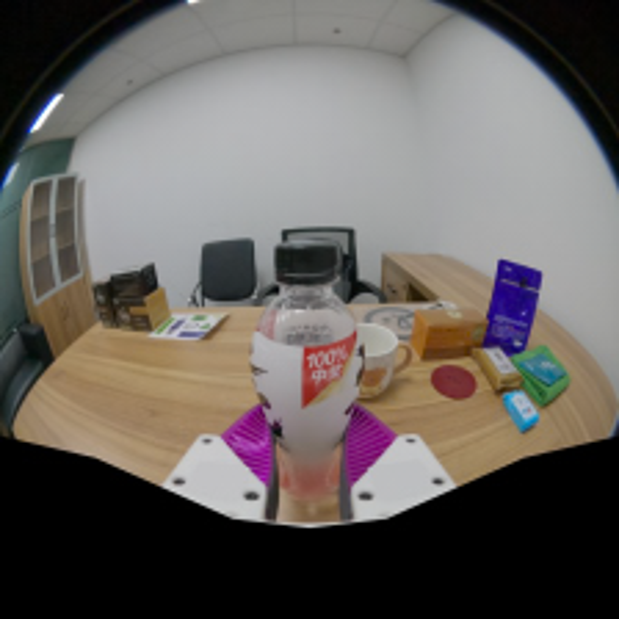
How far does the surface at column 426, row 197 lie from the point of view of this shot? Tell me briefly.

The range from the camera to the surface at column 426, row 197 is 146.3 cm.

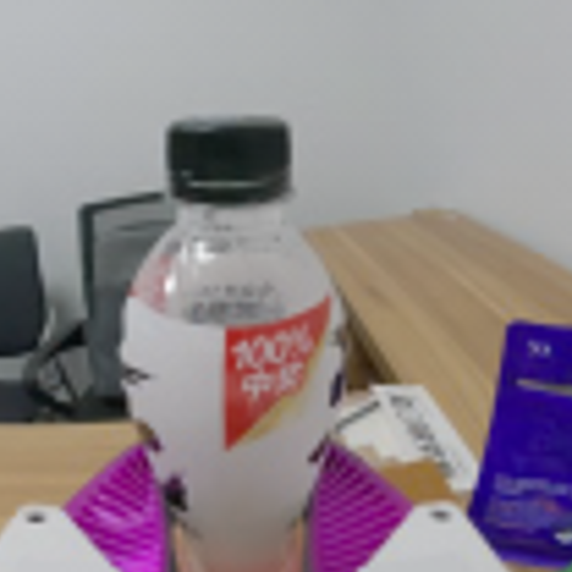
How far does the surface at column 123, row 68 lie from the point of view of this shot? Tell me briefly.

The range from the camera to the surface at column 123, row 68 is 133.9 cm.

